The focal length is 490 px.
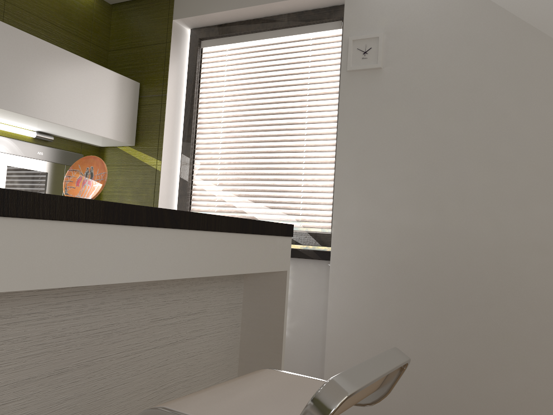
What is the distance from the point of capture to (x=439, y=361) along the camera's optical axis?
2.28 m

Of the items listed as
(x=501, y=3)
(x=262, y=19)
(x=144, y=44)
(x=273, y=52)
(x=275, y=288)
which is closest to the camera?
(x=275, y=288)

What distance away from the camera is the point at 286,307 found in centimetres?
207

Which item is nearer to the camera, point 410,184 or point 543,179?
point 543,179

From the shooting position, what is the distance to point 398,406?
235 cm

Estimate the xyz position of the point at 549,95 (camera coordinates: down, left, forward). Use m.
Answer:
(-0.49, -1.20, 2.17)

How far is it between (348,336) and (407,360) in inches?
58.9

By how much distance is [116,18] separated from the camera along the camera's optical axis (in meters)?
3.54

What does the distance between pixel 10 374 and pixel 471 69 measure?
7.21 ft

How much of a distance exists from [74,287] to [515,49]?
209 centimetres

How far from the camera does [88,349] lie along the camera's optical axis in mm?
1393

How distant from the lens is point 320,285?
2.69 m

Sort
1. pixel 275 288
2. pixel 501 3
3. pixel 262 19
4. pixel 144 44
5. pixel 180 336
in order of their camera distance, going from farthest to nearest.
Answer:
pixel 144 44 > pixel 262 19 > pixel 501 3 > pixel 275 288 > pixel 180 336

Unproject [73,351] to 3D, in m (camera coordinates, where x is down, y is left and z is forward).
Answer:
(0.39, 0.55, 1.35)

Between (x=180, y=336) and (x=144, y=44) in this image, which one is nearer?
(x=180, y=336)

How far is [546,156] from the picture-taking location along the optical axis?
2.16m

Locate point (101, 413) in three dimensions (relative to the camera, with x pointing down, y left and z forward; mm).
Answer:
(599, 510, 1441)

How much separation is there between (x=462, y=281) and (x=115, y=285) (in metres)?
1.55

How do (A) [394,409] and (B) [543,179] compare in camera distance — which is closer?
(B) [543,179]

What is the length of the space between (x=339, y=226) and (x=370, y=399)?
58.3 inches

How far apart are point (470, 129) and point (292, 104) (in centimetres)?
1086

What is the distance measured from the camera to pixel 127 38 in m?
3.47

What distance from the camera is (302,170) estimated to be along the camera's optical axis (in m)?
13.0
